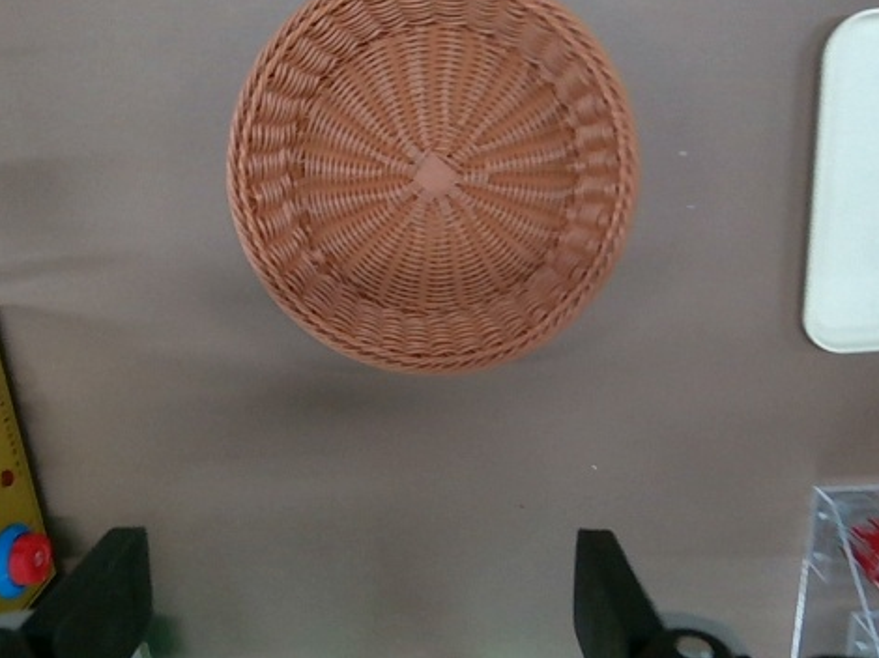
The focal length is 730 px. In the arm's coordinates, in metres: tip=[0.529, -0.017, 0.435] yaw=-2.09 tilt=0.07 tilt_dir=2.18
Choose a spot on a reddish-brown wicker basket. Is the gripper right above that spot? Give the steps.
Reddish-brown wicker basket: pixel (436, 141)
Where the gripper would land: (420, 250)
Gap right in the picture ≈ 0.014 m
Gap up in the picture ≈ 0.085 m
Picture right, in the arm's axes = (cos(yaw), sin(yaw)) = (cos(-2.09), sin(-2.09)) = (-0.496, -0.868)
Picture up, in the arm's axes = (-sin(yaw), cos(yaw)) = (0.868, -0.496)
Move = gap right × picture right + gap up × picture up = 0.014 × (-0.496, -0.868) + 0.085 × (0.868, -0.496) = (0.067, -0.054) m
New position = tip + move = (0.529, -0.017) + (0.067, -0.054) = (0.596, -0.071) m
Length of the move = √(0.067² + (-0.054)²) = 0.086 m
Lined up (within 0.02 m)? 0.086 ≥ 0.02, so no
